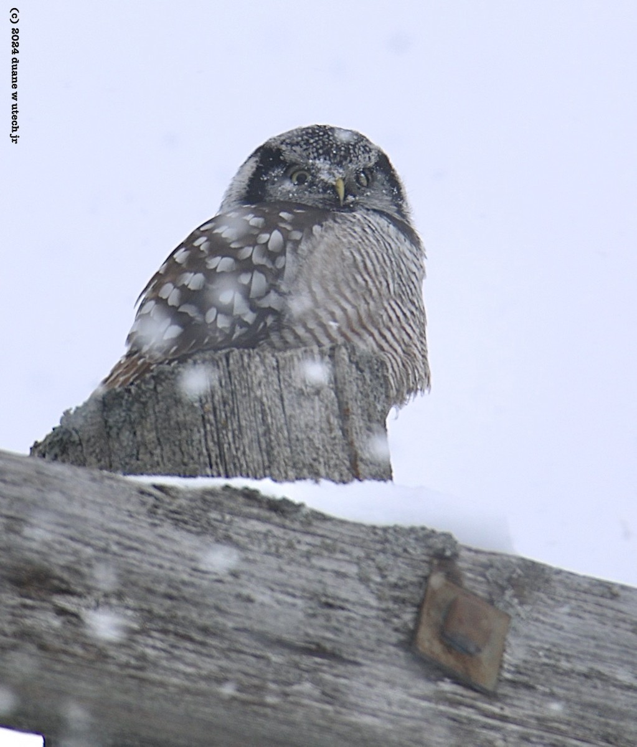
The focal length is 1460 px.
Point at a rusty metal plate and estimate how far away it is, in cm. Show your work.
Location: (461, 632)
Opposite edges: (428, 581), (494, 687)
Span in pixels = √((494 - 428)² + (687 - 581)²) = 125 px
Real span ≈ 6.8 cm
Distance from the camera = focal length · real span / span in pixels = 1460 · 6.8 / 125 = 79.4 cm
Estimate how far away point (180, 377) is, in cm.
97.8
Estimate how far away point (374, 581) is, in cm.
80.5
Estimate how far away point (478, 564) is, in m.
0.818
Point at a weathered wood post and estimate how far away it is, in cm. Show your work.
Location: (238, 419)
Opposite edges: (32, 449), (387, 408)
Span in pixels = √((387 - 32)² + (449 - 408)²) = 357 px
Real span ≈ 24.1 cm
Distance from the camera = focal length · real span / span in pixels = 1460 · 24.1 / 357 = 98.6 cm
